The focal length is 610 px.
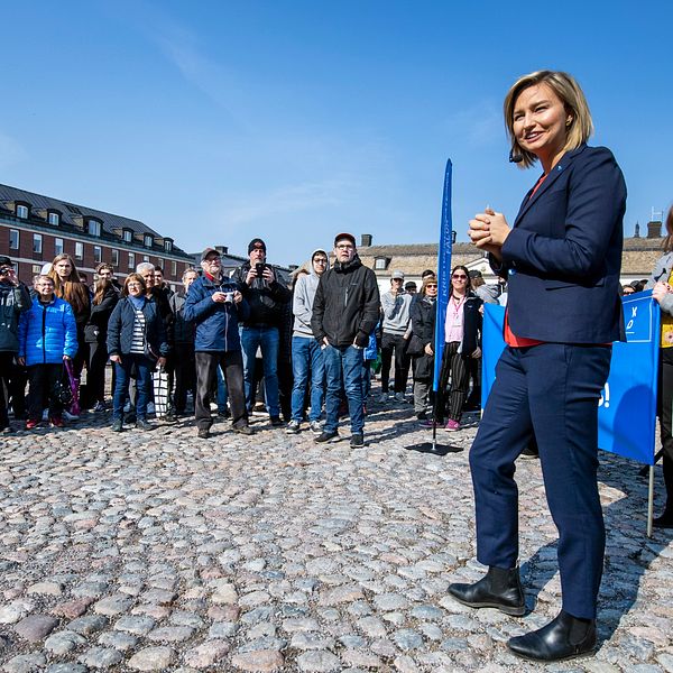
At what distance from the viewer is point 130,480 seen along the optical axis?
5012mm

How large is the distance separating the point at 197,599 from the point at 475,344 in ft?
20.1

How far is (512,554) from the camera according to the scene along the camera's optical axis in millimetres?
2643

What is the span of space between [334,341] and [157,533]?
11.9 ft

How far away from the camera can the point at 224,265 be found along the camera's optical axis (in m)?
72.6

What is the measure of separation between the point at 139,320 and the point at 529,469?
5.01 meters

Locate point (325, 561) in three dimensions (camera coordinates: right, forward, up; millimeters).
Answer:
(-57, 3287, -1208)

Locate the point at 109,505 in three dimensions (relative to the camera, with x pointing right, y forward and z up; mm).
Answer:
(-1590, 4285, -1182)

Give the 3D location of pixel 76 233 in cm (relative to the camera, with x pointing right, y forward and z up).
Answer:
(-2877, 6781, 1137)

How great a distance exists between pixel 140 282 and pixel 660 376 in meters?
6.30

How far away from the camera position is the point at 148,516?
4039mm

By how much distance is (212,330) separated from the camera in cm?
729

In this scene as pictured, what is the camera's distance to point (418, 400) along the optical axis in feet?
29.9

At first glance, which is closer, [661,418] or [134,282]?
[661,418]

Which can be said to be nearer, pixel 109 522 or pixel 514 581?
pixel 514 581

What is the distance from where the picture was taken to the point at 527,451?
646 cm

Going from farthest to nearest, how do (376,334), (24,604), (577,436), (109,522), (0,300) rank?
1. (376,334)
2. (0,300)
3. (109,522)
4. (24,604)
5. (577,436)

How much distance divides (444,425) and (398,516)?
444 centimetres

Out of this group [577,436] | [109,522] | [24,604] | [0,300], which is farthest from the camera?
[0,300]

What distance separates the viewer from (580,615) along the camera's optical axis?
2283 mm

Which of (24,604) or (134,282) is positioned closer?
(24,604)

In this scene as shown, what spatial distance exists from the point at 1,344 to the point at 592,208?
22.9 feet

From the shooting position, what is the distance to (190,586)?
2.94 m
